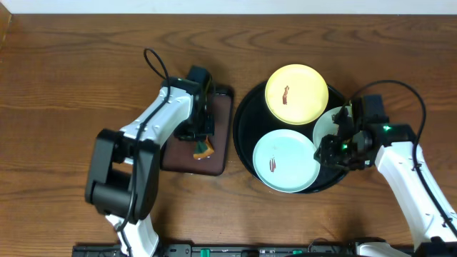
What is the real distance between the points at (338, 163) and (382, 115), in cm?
14.9
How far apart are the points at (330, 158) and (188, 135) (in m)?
0.341
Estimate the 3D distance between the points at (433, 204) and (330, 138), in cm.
29.6
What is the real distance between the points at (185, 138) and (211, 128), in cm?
7.2
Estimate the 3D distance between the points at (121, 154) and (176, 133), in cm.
30.5
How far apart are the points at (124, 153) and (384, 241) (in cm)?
55.4
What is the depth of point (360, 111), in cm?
65.8
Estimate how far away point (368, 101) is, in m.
0.639
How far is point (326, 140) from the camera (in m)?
0.734
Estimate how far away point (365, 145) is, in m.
0.578
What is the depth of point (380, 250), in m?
0.617
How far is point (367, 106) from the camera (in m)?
0.637
